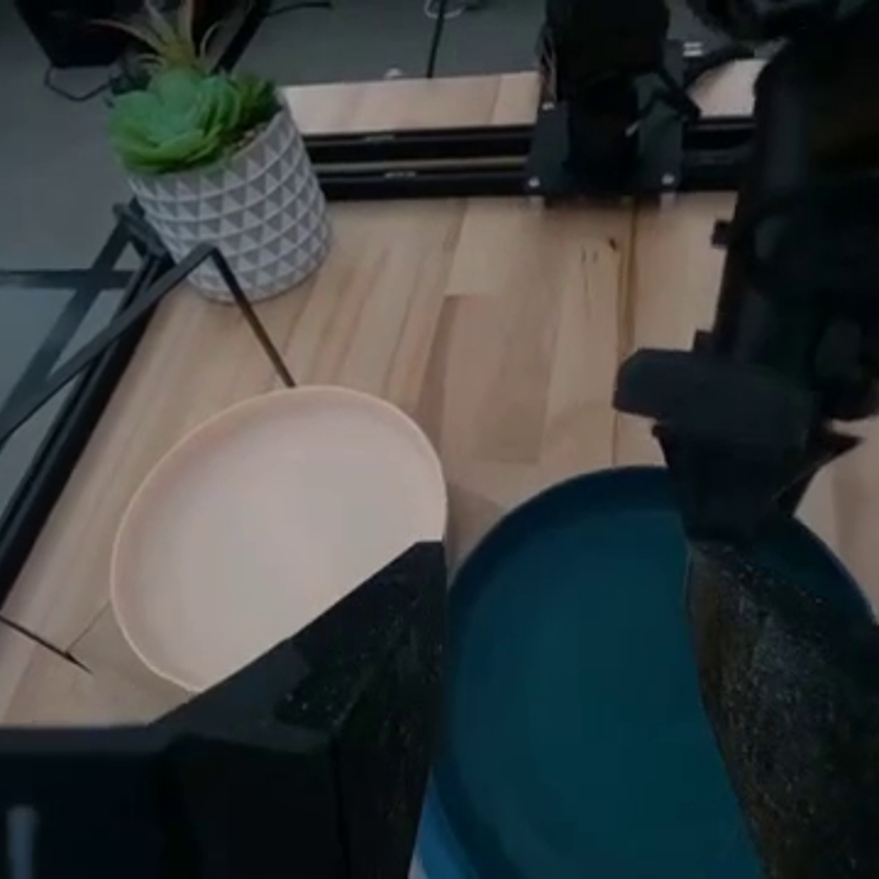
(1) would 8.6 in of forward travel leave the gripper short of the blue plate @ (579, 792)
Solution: no
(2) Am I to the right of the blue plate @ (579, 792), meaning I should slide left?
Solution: no
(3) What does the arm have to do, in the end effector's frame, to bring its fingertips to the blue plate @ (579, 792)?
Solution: 0.8 in to the right / 7.6 in down / 6.5 in forward
